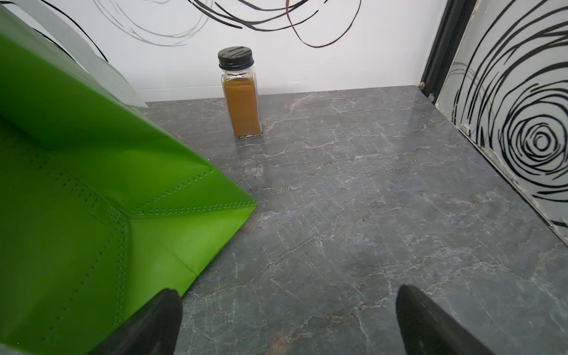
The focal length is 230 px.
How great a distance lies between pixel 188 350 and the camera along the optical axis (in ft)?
0.561

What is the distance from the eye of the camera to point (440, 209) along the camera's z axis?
0.772ft

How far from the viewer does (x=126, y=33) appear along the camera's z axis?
1.322 ft

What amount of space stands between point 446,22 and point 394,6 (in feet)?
0.303

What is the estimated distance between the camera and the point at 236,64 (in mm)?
272

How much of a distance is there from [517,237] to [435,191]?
0.073 meters

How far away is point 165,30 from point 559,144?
1.882ft

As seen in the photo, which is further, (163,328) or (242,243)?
(242,243)

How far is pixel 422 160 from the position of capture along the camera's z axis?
0.934ft

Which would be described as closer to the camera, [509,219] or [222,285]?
[222,285]

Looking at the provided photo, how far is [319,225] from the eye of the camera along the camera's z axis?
0.232 m

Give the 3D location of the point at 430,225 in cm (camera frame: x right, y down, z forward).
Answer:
(14.3, 4.3, 22.4)

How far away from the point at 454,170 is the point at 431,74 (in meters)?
0.247

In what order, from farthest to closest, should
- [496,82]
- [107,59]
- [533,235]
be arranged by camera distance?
[107,59] → [496,82] → [533,235]

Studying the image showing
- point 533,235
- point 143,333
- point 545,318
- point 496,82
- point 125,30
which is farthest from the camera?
point 125,30

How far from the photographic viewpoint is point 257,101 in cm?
31.0

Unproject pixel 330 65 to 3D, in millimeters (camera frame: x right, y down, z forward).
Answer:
(88, -199, 429)

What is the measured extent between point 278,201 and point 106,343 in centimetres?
19.3

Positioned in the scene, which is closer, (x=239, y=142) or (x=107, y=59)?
(x=239, y=142)

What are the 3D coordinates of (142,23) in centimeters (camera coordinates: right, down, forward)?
(-24.4, -24.9, 39.2)

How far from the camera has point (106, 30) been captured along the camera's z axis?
1.314ft

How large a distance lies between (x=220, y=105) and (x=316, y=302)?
0.339m

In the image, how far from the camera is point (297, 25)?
1.278 feet
